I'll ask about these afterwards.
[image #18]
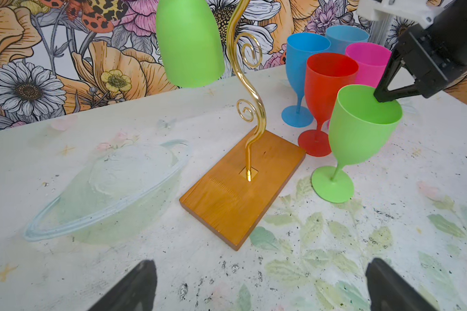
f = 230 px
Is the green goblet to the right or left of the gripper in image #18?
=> right
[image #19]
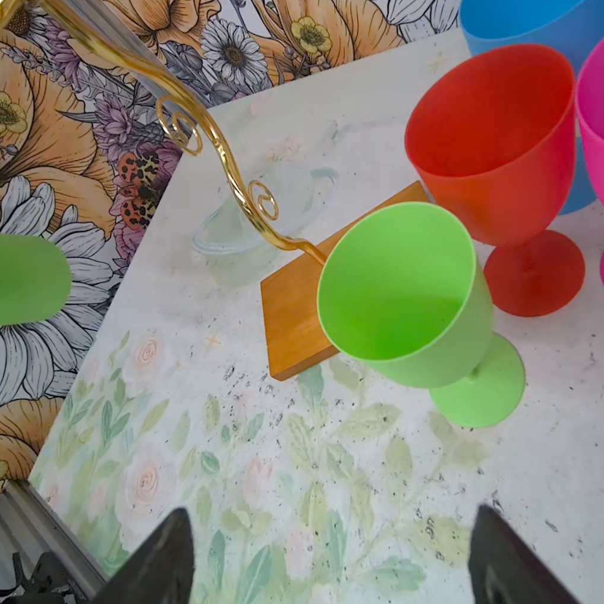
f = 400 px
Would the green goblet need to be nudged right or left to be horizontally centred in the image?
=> left
